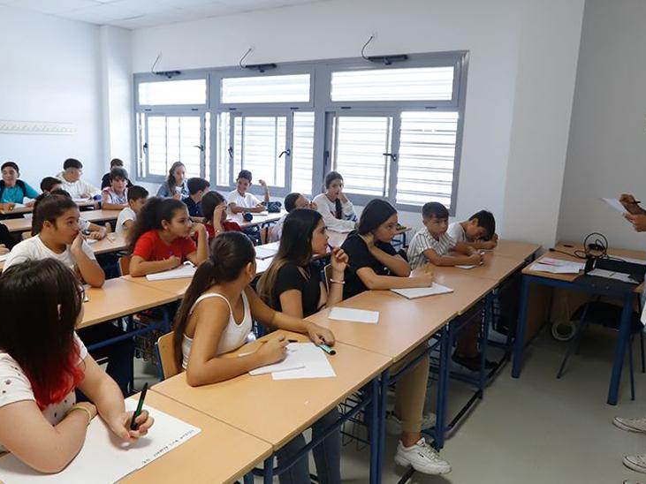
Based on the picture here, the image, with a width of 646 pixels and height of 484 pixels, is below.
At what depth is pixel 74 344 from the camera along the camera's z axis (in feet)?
4.80

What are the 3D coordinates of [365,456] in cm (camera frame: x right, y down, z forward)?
(21, 106, 262)

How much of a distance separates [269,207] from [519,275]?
10.9 feet

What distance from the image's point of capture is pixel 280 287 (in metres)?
2.35

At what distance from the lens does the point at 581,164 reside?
15.5ft

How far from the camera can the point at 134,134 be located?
8.56 m

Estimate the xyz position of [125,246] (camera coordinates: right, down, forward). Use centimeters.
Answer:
(-141, 4, 376)

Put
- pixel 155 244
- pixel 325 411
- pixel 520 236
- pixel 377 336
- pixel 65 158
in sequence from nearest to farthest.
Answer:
1. pixel 325 411
2. pixel 377 336
3. pixel 155 244
4. pixel 520 236
5. pixel 65 158

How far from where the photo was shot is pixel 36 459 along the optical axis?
3.81 ft

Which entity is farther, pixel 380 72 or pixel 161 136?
pixel 161 136

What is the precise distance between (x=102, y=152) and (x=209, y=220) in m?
4.87

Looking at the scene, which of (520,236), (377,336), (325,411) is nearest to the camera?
(325,411)

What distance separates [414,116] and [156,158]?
4431mm

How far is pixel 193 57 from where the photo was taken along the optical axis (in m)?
7.53

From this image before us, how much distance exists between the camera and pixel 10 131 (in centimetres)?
722

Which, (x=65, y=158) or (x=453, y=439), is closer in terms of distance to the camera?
(x=453, y=439)

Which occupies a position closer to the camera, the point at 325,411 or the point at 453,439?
the point at 325,411

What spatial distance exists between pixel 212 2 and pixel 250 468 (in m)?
6.38

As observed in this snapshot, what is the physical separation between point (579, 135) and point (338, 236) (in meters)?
2.32

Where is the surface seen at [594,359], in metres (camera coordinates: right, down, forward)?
(2.01, 0.88, 3.99)

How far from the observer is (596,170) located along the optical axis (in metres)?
4.67

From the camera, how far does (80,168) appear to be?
6.95 meters

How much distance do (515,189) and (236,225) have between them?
250 centimetres
